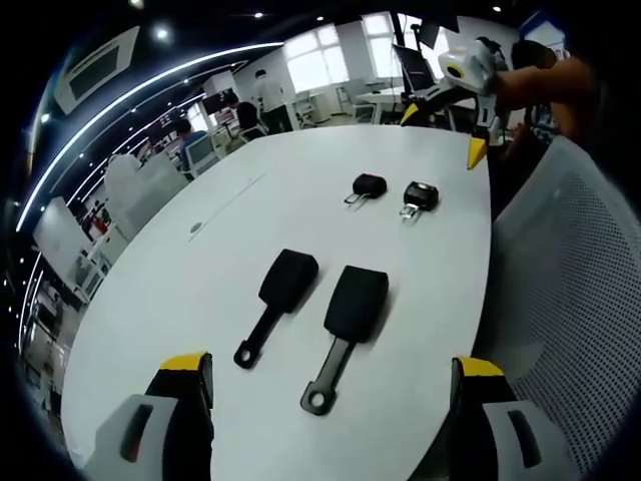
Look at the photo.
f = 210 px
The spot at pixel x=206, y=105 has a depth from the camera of 2.800 m.
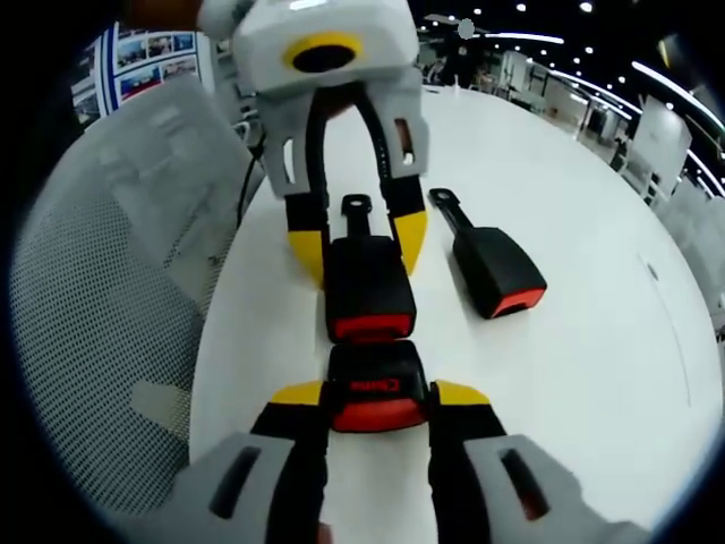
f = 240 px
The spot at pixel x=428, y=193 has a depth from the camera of 0.249 m.
